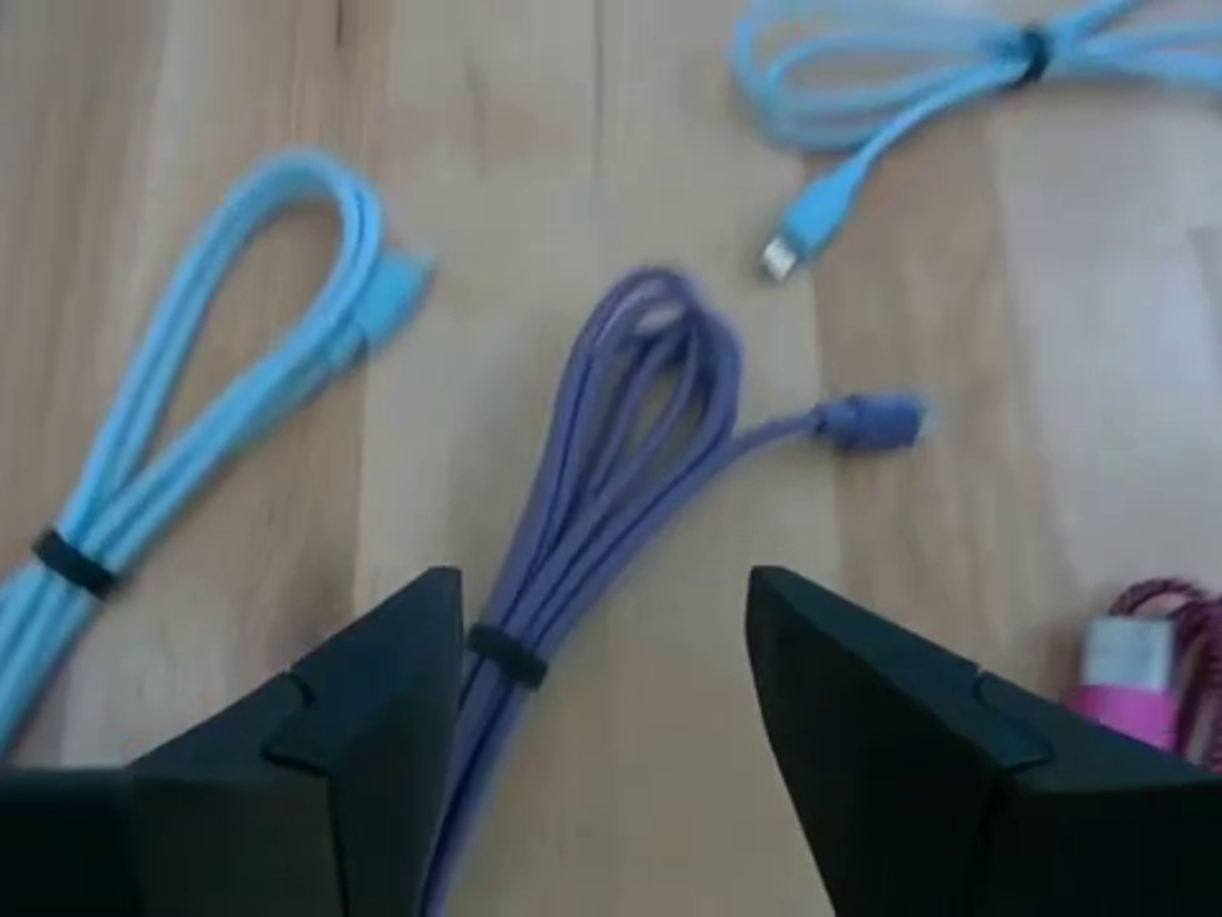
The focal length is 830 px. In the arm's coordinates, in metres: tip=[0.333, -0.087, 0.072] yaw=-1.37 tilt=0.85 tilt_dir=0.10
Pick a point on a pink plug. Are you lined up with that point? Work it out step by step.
Pink plug: pixel (1126, 699)
Where the gripper would land if lowered vertically: (574, 671)
Offset right in the picture: about 0.090 m
Offset up in the picture: about -0.005 m
Picture right, in the arm's axes = (cos(yaw), sin(yaw)) = (cos(-1.37), sin(-1.37)) = (0.199, -0.980)
Picture up, in the arm's axes = (-sin(yaw), cos(yaw)) = (0.980, 0.199)
Move = offset right * picture right + offset up * picture up = 0.090 * (0.199, -0.980) + (-0.005) * (0.980, 0.199) = (0.013, -0.089) m
New position = tip + move = (0.333, -0.087) + (0.013, -0.089) = (0.346, -0.176) m
Length of the move = sqrt(0.013^2 + (-0.089)^2) = 0.090 m
Lined up (within 0.02 m)? 0.090 >= 0.02, so no
